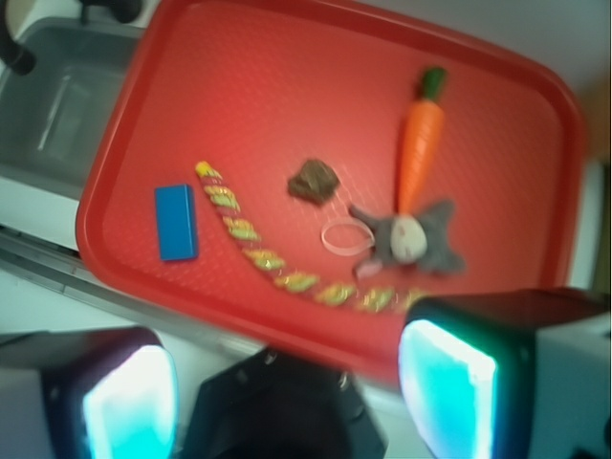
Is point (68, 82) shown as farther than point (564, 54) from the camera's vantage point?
Yes

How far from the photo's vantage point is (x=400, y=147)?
264 mm

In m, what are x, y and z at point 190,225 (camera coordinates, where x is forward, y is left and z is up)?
(0.252, 0.080, 0.007)

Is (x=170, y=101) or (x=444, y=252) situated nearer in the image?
(x=444, y=252)

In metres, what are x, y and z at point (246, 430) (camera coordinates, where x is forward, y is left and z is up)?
(0.191, 0.028, -0.122)

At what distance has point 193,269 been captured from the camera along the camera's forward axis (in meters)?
0.260

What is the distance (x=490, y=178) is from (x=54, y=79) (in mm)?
447

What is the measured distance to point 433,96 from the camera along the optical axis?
25.1 centimetres

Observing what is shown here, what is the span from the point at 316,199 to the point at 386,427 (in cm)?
19.2

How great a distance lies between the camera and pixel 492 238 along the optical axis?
0.254 meters

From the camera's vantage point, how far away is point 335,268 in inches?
10.03

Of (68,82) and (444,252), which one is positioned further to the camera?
(68,82)

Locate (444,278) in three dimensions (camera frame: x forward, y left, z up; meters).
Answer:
(0.251, -0.124, -0.036)

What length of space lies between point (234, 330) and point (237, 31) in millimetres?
261

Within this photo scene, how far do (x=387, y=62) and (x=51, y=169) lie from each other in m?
0.350

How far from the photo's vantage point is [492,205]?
25.7 centimetres

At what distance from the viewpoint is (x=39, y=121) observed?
0.328 metres

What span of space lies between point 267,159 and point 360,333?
0.162 metres

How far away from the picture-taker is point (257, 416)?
0.205 metres

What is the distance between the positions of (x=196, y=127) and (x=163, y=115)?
0.106 ft

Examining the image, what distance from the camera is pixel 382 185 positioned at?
0.857 ft
